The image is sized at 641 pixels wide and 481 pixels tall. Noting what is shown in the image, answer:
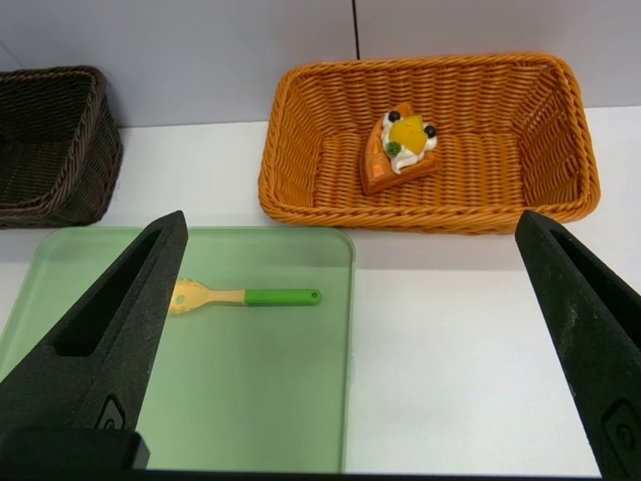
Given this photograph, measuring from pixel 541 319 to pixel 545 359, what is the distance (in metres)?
0.04

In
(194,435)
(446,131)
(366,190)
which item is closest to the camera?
(194,435)

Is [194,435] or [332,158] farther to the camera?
[332,158]

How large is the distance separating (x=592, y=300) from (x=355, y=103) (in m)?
0.45

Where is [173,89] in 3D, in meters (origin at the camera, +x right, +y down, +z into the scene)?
(-0.181, -0.186, 0.527)

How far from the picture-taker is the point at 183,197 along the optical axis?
0.53 meters

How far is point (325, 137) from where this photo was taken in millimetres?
524

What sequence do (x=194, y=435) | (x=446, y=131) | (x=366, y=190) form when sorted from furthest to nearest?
(x=446, y=131) → (x=366, y=190) → (x=194, y=435)

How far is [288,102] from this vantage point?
18.34 inches

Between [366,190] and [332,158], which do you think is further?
[332,158]

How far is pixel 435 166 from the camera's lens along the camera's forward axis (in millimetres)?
460

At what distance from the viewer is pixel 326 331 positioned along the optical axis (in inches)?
16.65

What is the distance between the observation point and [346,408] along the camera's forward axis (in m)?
0.39

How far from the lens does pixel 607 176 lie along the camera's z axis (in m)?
0.46

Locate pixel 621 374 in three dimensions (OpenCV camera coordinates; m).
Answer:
(0.051, 0.023, 0.073)

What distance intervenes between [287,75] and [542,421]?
1.357 feet

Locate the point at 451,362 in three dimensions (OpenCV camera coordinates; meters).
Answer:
(0.119, 0.111, 0.394)

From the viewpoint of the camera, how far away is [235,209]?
0.51m

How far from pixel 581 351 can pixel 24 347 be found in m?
0.54

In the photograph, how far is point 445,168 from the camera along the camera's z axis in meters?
0.48

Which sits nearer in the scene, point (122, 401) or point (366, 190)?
point (122, 401)

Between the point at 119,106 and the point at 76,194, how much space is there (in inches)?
6.50

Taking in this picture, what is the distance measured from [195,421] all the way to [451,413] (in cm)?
23.3
